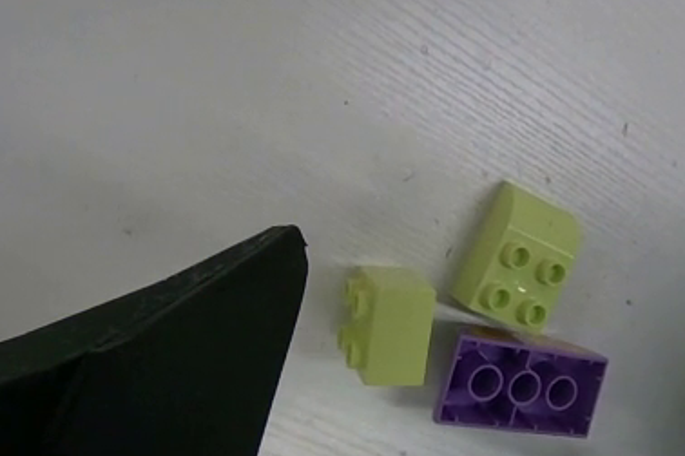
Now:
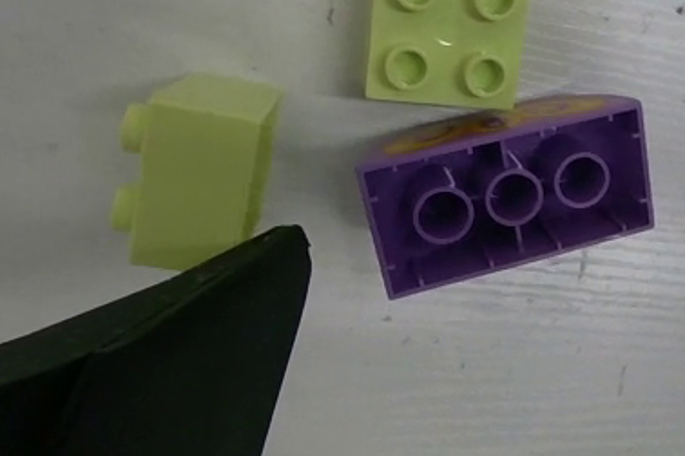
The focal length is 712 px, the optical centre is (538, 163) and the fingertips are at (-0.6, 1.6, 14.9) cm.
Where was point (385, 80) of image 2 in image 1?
[483, 301]
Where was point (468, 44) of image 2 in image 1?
[531, 294]
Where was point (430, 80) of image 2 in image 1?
[507, 308]
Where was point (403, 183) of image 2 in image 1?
[474, 355]
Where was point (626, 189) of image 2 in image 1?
[581, 408]
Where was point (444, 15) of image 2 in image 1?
[525, 275]
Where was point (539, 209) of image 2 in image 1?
[534, 400]
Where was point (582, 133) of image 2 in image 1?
[570, 364]
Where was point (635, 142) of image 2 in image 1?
[596, 382]
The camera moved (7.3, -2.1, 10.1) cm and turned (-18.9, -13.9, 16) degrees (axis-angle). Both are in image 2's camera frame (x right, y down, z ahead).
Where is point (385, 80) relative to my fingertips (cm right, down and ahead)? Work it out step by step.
In image 1: (483, 301)
Lens distortion: small
Without the rotation = (483, 301) rotated by (18.9, 13.9, -16) degrees = (663, 51)
Disparity in x = 663 - 385 = 278 px
Pixels from centre = 663 - 538 = 125 px
Depth = (focal length · move right - pixels from centre · move ahead) / disparity = (712 · 7.3 - 125 · 10.1) / 278 = (5197.6 - 1262.5) / 278 = 3935.1 / 278 = 14.2 cm
Right of the camera = (x - centre x) · depth / focal length = (385 - 538) · 14.2 / 712 = -3.1 cm
Down from the camera = (y - centre y) · depth / focal length = (80 - 163) · 14.2 / 712 = -1.7 cm
From the fingertips = (right, down, depth) - fingertips = (-3.1, -1.7, 14.2) - (-0.6, 1.6, 14.9) = (-2.5, -3.3, -0.7) cm
Would closing now pinch that exact spot? no
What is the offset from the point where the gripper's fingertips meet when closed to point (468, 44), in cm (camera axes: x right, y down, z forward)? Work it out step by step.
In image 1: (531, 294)
Lens distortion: small
Without the rotation = (531, 294) rotated by (18.9, 13.9, -16) degrees = (710, 31)
Disparity in x = 710 - 468 = 242 px
Pixels from centre = 710 - 538 = 172 px
Depth = (focal length · move right - pixels from centre · move ahead) / disparity = (712 · 7.3 - 172 · 10.1) / 242 = (5197.6 - 1737.2) / 242 = 3460.4 / 242 = 14.3 cm
Right of the camera = (x - centre x) · depth / focal length = (468 - 538) · 14.3 / 712 = -1.4 cm
Down from the camera = (y - centre y) · depth / focal length = (44 - 163) · 14.3 / 712 = -2.4 cm
From the fingertips = (right, down, depth) - fingertips = (-1.4, -2.4, 14.3) - (-0.6, 1.6, 14.9) = (-0.8, -4.0, -0.6) cm
Would closing now pinch that exact spot? no
